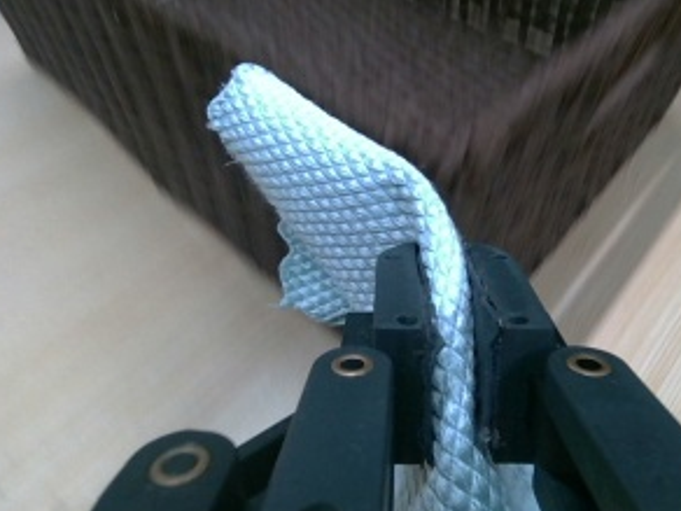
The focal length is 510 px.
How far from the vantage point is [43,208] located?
0.289 metres

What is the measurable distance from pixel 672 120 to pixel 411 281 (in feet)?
1.005

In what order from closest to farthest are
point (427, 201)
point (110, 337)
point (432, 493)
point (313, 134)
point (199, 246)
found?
point (432, 493)
point (427, 201)
point (313, 134)
point (110, 337)
point (199, 246)

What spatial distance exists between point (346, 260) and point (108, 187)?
0.684 ft

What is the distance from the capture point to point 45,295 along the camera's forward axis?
0.253 m

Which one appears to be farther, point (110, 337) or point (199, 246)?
point (199, 246)

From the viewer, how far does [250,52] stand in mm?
139

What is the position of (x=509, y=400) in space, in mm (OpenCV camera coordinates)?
(26, 23, 76)

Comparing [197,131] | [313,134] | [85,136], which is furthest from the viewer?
[85,136]

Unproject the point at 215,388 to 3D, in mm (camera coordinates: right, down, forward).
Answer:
(-51, 55, 216)

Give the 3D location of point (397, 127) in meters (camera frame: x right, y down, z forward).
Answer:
(0.013, -0.028, 0.109)

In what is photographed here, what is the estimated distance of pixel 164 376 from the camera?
22.1cm

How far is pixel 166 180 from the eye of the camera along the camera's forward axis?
277mm

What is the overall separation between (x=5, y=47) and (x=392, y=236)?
41.2cm

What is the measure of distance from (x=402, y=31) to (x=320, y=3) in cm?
7.7

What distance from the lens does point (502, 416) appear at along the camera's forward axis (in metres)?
0.077

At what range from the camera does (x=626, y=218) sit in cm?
25.6

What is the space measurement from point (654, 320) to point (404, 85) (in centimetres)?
20.1

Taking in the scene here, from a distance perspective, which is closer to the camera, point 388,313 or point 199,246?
point 388,313

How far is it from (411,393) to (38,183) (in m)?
0.295

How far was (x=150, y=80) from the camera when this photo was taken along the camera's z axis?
209 mm

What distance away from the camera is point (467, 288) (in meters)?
0.091

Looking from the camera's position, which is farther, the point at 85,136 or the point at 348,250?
the point at 85,136
